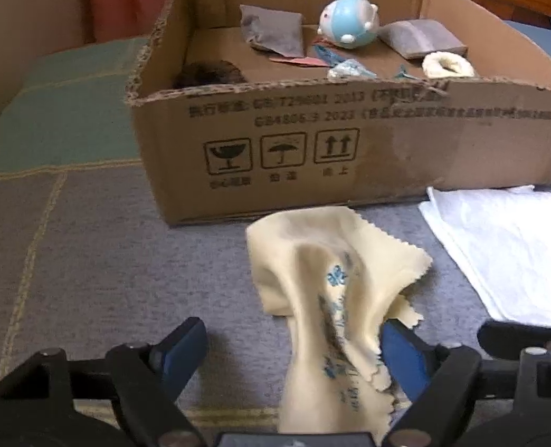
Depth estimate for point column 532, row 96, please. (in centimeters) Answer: 16.4 cm
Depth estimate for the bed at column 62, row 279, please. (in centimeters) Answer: 18.0 cm
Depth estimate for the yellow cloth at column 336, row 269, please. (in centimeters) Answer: 15.0 cm
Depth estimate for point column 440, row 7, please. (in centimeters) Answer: 32.7 cm
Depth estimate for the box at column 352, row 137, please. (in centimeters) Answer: 17.3 cm
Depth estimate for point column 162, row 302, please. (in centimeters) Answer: 17.4 cm
